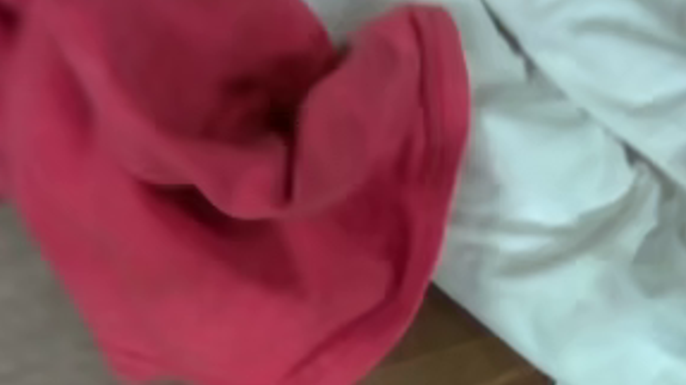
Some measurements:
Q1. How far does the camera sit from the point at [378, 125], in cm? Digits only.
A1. 24.9

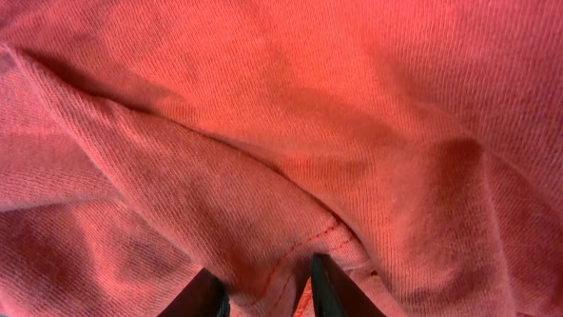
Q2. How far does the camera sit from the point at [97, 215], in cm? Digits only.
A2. 9.2

